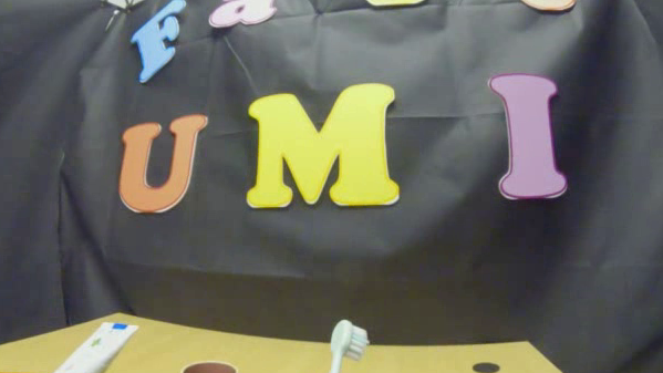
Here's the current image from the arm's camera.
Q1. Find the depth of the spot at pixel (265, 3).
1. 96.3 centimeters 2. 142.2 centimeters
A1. 1

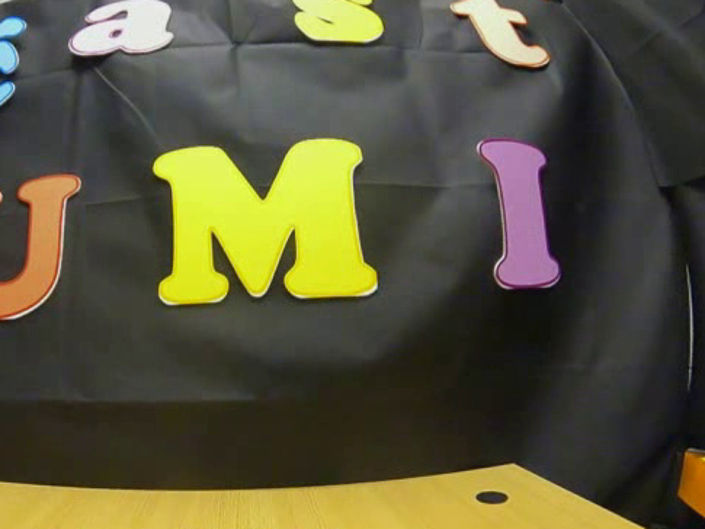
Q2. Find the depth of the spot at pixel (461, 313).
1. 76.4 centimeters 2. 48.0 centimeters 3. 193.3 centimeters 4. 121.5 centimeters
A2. 1

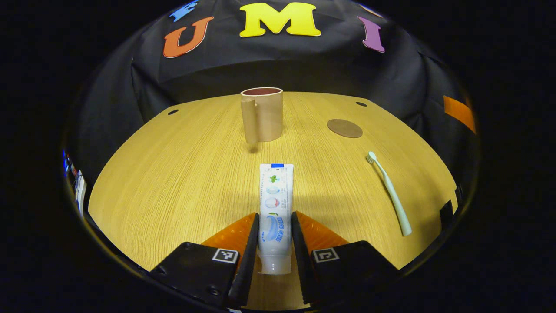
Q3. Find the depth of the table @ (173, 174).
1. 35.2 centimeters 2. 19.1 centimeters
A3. 2

